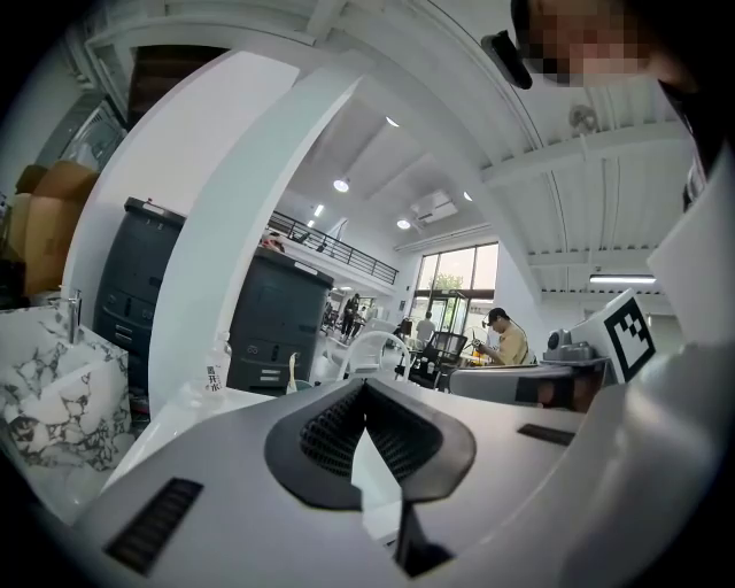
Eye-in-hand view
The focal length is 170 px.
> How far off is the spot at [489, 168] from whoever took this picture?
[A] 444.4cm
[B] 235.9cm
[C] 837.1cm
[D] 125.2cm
[D] 125.2cm
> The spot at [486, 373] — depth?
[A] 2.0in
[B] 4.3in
[B] 4.3in
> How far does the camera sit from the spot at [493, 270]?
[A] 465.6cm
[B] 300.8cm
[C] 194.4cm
[A] 465.6cm
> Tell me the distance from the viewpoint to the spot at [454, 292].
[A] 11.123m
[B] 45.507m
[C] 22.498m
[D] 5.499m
[D] 5.499m
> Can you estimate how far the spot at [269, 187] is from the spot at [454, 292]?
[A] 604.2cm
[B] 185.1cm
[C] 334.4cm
[A] 604.2cm
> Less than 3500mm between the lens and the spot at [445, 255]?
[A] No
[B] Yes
[A] No
